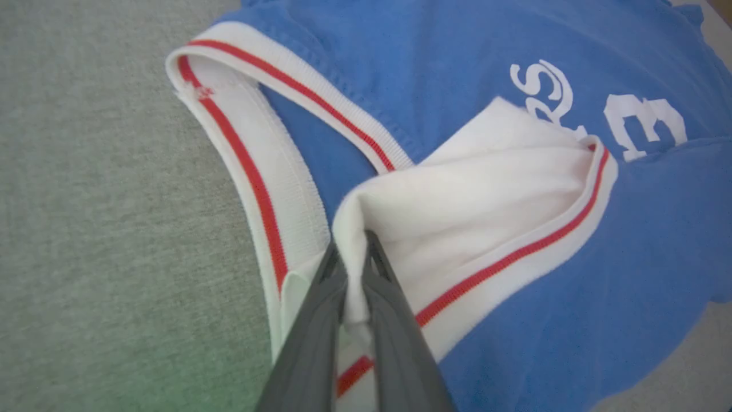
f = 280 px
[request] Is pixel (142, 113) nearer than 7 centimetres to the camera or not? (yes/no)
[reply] No
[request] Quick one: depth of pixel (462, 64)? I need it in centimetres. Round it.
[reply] 14 centimetres
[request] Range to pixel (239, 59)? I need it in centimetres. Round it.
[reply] 9 centimetres
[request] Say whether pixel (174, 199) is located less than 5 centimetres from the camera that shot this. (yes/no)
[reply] No
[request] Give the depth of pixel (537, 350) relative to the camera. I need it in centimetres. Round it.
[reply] 10 centimetres
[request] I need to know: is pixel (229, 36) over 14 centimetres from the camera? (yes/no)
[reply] No
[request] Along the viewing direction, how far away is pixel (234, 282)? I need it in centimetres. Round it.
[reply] 9 centimetres
